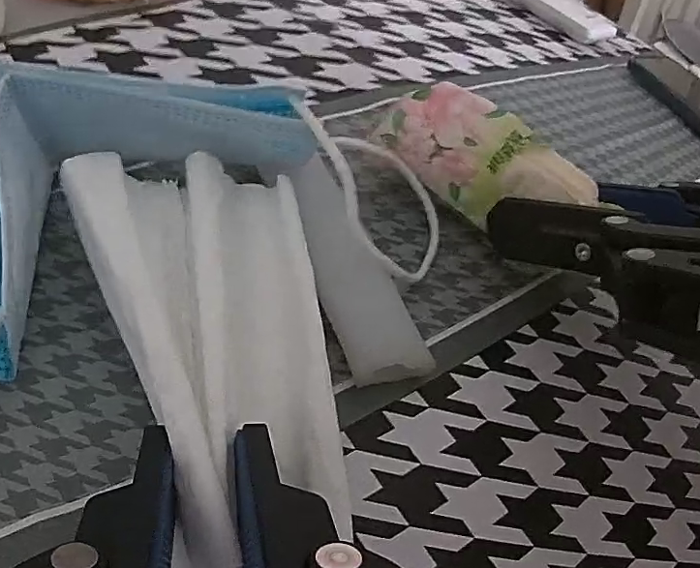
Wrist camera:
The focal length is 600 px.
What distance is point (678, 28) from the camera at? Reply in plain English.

1.325 m, roughly.

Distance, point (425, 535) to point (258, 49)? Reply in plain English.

Somewhere around 0.225 m.

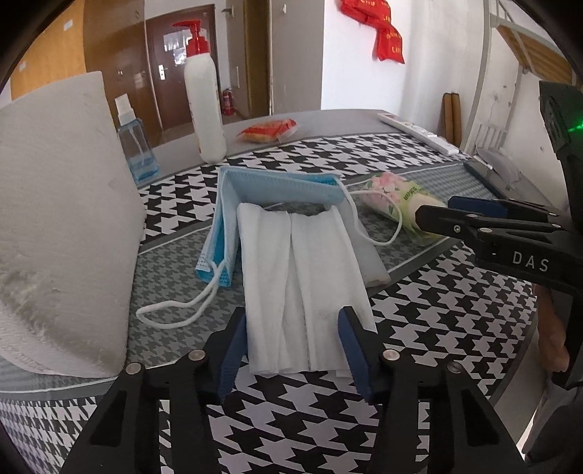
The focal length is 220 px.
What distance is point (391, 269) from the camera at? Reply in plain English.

0.154 m, roughly.

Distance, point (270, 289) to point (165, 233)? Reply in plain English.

Somewhere around 0.123 m.

